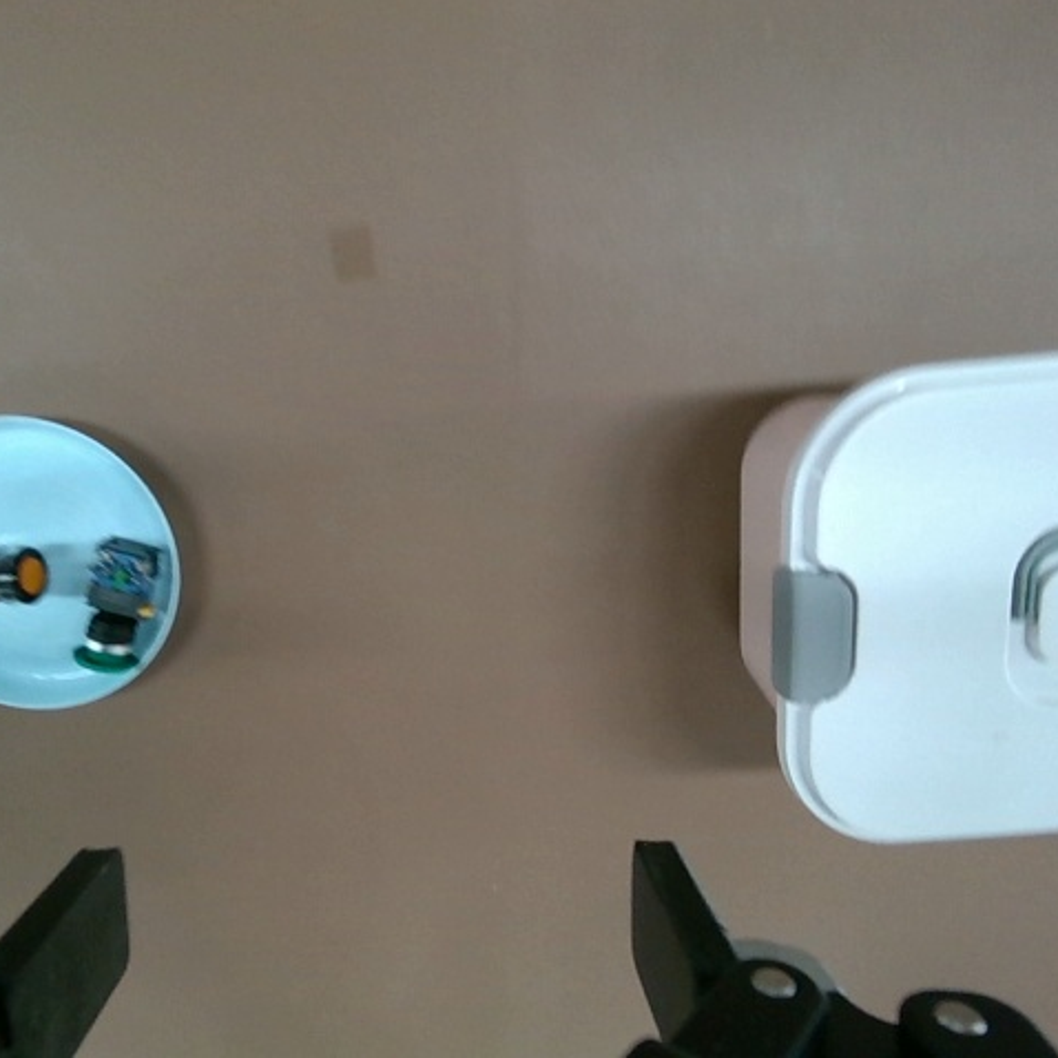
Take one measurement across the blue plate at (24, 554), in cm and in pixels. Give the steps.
Physical size: about 18.5 cm
Endpoints: (24, 417), (24, 707)
Size in pixels = 707 - 417 = 290 px
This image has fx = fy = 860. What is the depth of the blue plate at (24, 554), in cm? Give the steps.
Depth = focal length * physical size / size in pixels = 860 * 18.5 / 290 = 54.9 cm
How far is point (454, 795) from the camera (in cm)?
58.6
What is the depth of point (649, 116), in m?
0.489
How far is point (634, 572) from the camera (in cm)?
55.1
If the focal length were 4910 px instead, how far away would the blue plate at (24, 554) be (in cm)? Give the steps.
Depth = focal length * physical size / size in pixels = 4910 * 18.5 / 290 = 313.2 cm
